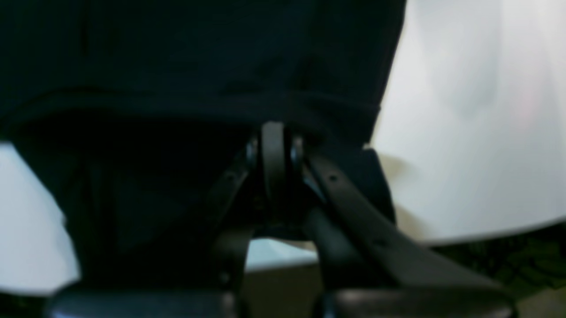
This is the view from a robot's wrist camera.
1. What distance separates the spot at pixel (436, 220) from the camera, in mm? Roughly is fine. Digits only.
181
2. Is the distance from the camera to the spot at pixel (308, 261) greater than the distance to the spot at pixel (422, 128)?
no
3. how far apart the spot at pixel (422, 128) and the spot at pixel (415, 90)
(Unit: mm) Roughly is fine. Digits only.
32
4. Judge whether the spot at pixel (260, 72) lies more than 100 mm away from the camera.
yes
